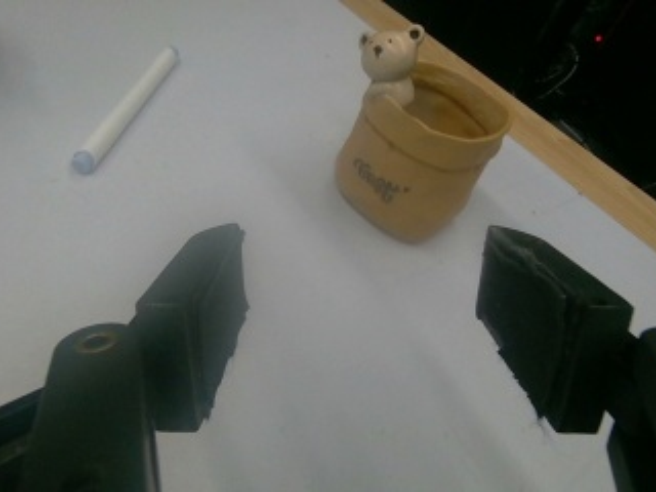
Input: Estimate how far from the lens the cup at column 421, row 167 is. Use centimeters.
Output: Its depth is about 22.9 centimeters.
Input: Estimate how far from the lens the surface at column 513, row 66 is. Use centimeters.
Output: Its depth is about 155.8 centimeters.
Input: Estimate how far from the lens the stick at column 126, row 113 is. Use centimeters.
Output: Its depth is about 28.7 centimeters.
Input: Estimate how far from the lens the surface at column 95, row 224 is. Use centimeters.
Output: Its depth is about 23.4 centimeters.
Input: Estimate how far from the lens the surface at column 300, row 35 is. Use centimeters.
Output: Its depth is about 41.4 centimeters.
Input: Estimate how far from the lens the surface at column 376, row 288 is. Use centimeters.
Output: Its depth is about 24.0 centimeters.
